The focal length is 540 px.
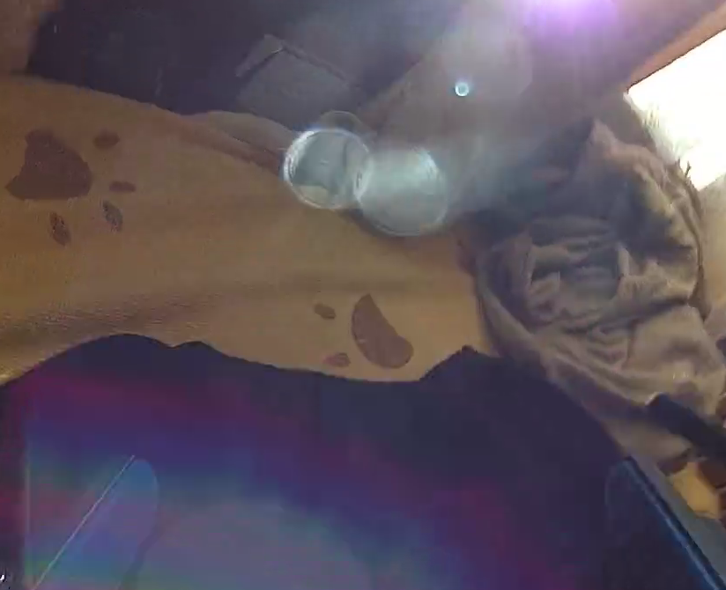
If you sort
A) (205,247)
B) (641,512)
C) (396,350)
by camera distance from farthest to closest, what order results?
(396,350), (205,247), (641,512)

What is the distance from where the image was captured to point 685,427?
0.252 metres

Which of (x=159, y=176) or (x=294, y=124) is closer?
(x=159, y=176)

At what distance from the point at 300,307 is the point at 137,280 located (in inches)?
3.02

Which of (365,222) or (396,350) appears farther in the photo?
(365,222)

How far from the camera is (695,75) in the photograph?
40.8 cm

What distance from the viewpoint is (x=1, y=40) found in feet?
0.592

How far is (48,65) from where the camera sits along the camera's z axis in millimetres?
208

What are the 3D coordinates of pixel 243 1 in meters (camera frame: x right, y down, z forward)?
(-0.057, -0.138, 0.225)

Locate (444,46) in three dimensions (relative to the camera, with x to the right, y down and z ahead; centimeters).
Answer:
(3.9, -12.2, 24.6)

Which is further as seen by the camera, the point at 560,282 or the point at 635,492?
the point at 560,282

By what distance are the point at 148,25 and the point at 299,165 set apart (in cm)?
11.3

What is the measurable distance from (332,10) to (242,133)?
0.080 m

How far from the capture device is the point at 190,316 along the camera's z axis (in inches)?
7.73

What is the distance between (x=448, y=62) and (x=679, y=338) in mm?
260

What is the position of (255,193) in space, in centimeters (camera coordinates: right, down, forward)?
(-5.3, -5.0, 26.2)

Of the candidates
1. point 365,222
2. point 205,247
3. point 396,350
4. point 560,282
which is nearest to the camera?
point 205,247

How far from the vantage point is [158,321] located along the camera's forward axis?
186 mm

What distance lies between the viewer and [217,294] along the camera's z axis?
0.693 feet

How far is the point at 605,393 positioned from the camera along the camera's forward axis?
30.1cm

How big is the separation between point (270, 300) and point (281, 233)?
4.3 cm

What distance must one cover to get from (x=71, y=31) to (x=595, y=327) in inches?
14.24

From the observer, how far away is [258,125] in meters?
0.275
